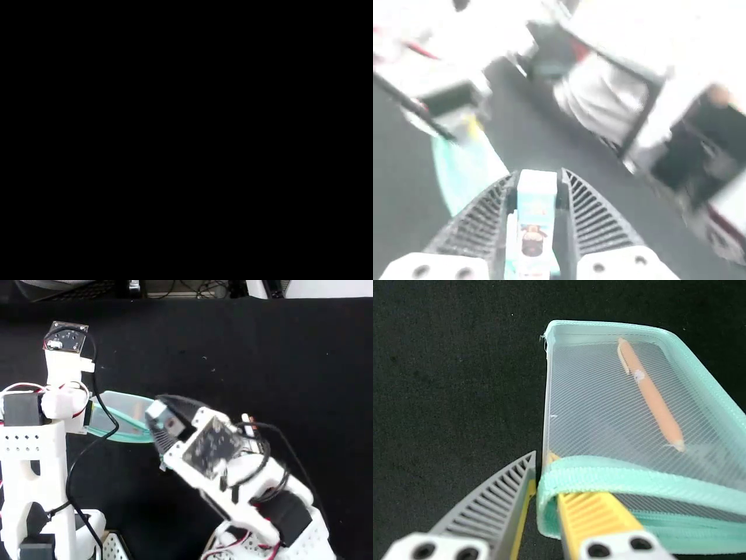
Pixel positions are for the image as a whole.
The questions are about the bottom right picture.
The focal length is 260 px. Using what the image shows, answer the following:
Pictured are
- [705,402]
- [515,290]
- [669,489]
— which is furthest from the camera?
[515,290]

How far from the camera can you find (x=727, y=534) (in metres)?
0.13

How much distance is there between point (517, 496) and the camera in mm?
99

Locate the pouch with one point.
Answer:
(606, 415)

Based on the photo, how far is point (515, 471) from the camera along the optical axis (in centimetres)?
11.8

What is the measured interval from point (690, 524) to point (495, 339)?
0.751 ft

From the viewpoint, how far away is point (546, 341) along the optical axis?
262 millimetres

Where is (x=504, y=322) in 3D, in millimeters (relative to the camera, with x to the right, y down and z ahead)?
(-49, -95, 269)

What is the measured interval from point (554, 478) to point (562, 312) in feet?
0.67

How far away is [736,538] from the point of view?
0.13 metres

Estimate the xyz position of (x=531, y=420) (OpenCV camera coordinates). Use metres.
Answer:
(-0.023, 0.004, 0.275)

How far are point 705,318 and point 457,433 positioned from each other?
274 millimetres

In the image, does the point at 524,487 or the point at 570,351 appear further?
the point at 570,351

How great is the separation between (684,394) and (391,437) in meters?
0.29

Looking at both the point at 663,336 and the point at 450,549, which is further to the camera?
the point at 663,336

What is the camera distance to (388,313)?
0.27 meters

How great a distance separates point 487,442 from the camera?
0.28m

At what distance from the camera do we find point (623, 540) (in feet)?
0.24
